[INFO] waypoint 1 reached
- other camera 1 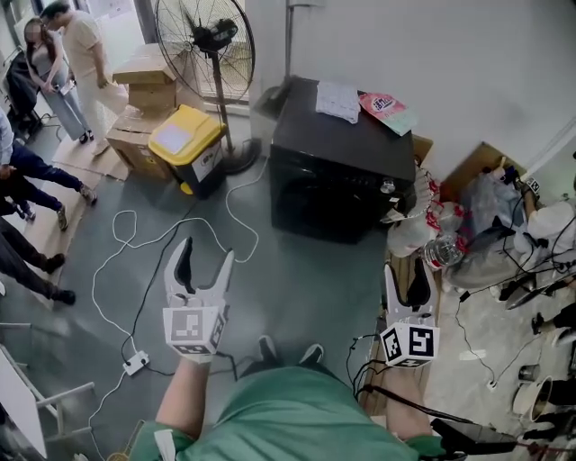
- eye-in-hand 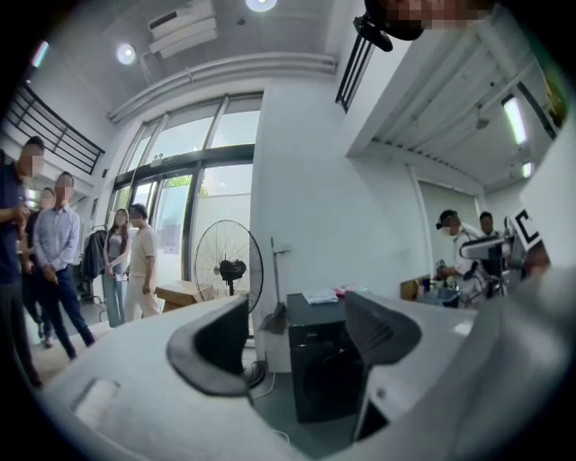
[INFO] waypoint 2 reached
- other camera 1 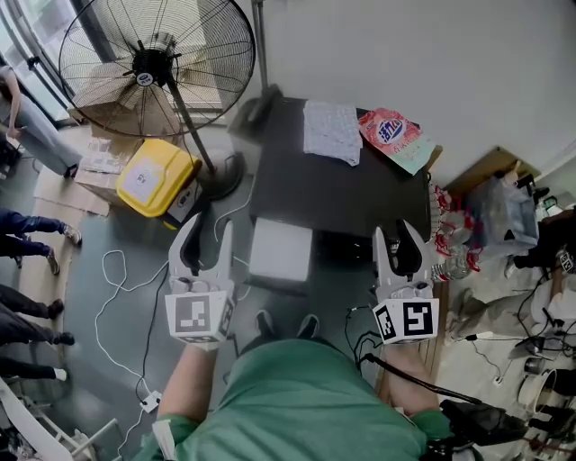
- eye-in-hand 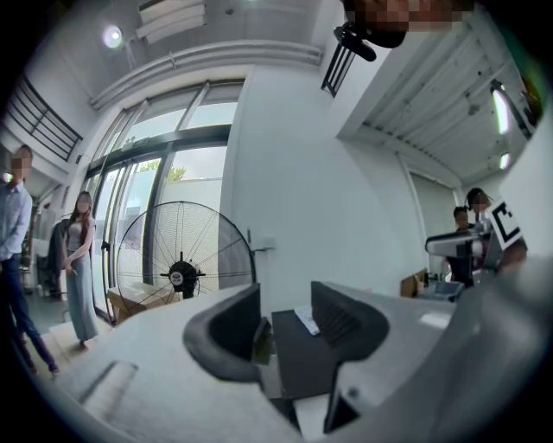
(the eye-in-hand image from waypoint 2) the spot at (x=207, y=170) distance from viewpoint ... 1.30 metres
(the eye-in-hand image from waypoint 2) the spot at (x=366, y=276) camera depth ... 0.97 metres
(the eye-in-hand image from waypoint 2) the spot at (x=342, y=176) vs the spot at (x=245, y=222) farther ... the spot at (x=342, y=176)
